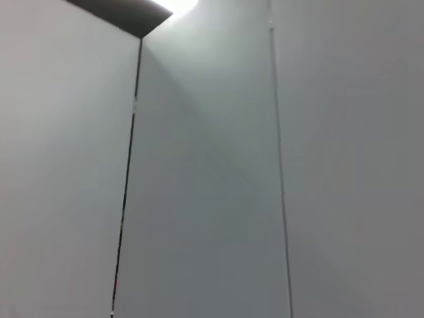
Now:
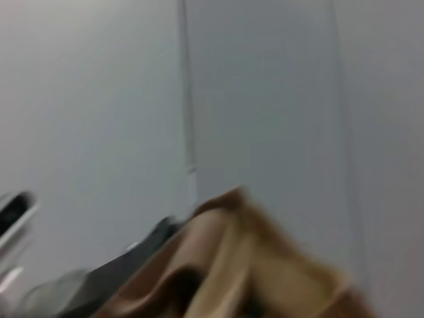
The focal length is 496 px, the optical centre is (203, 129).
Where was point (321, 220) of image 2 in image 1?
out of view
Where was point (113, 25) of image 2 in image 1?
[56, 149]
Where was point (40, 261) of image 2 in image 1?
out of view
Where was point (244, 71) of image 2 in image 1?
[187, 222]
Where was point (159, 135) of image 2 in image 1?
[77, 280]
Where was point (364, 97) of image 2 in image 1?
[313, 275]
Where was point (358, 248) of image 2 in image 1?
out of view
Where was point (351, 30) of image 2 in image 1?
[305, 199]
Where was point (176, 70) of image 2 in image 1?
[114, 208]
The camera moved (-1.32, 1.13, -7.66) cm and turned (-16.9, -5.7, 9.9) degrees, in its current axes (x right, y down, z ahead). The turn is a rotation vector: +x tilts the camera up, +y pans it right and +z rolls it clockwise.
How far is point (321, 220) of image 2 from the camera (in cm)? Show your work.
Match in image 1: out of view, so can't triangulate
Depth ~ 78.6 cm
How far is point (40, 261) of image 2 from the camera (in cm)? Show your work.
Match in image 1: out of view, so can't triangulate
Depth ~ 87.9 cm
